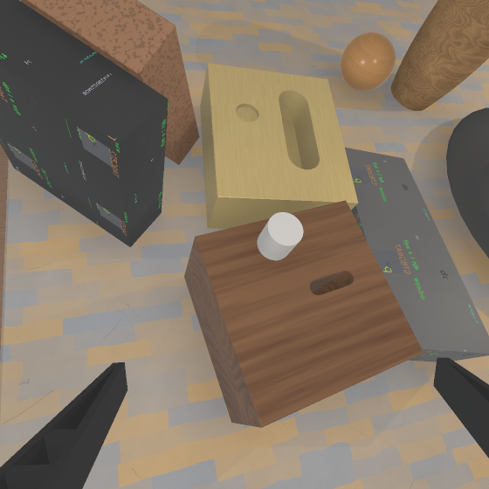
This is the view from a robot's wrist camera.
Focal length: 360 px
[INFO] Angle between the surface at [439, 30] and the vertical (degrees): 2
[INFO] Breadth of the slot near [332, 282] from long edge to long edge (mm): 9
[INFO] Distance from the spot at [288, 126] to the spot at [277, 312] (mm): 202
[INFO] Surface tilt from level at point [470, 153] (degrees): 19
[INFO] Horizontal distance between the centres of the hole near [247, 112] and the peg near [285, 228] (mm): 125
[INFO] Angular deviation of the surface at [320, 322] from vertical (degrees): 90
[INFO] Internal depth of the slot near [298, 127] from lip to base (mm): 32
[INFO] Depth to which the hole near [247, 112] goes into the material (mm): 3
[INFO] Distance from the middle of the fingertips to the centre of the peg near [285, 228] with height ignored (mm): 85
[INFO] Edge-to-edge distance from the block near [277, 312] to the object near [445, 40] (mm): 219
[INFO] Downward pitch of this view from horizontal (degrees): 62
